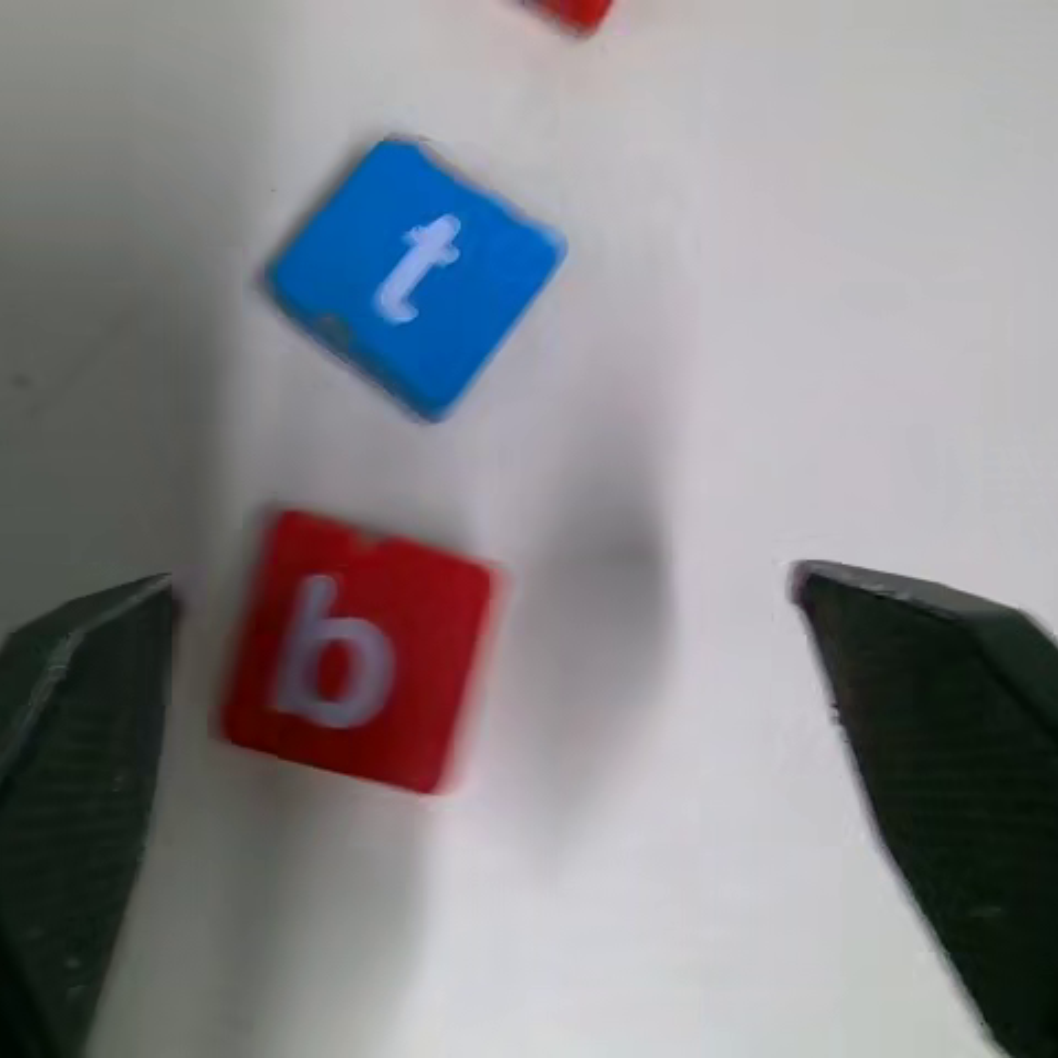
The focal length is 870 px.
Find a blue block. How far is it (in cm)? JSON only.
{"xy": [415, 270], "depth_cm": 12.8}
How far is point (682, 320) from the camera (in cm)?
14.1
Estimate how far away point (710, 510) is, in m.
0.136
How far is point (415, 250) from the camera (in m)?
0.128
